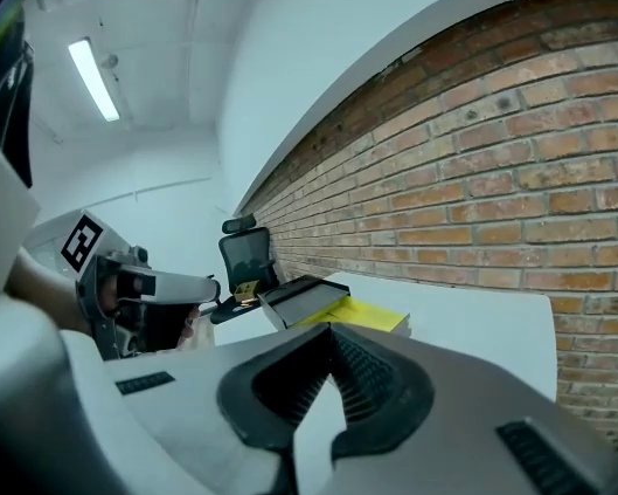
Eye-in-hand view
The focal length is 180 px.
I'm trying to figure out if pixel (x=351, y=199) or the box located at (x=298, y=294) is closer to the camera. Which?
the box located at (x=298, y=294)
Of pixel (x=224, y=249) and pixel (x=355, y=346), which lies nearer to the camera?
pixel (x=355, y=346)
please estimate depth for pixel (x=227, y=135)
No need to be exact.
approx. 181 centimetres
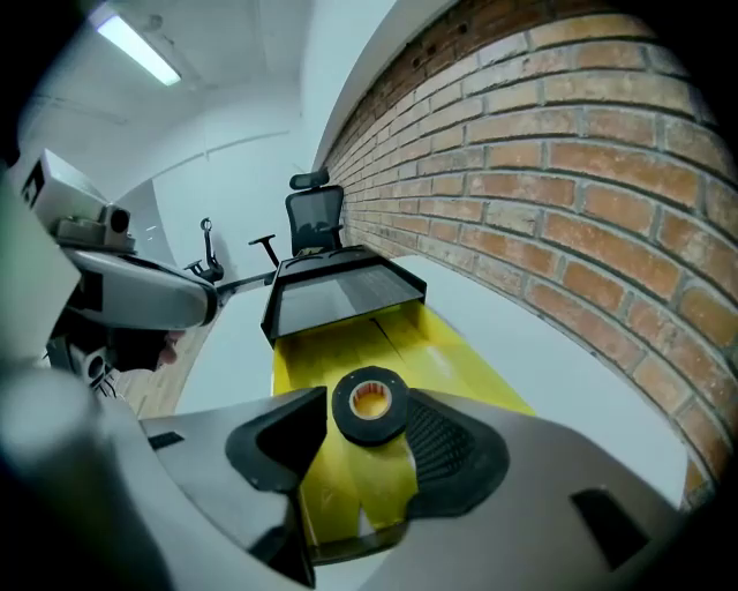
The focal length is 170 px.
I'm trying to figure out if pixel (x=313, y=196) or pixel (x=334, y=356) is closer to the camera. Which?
pixel (x=334, y=356)
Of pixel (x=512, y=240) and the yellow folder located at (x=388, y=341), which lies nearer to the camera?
the yellow folder located at (x=388, y=341)
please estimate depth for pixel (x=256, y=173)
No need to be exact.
approx. 179 centimetres
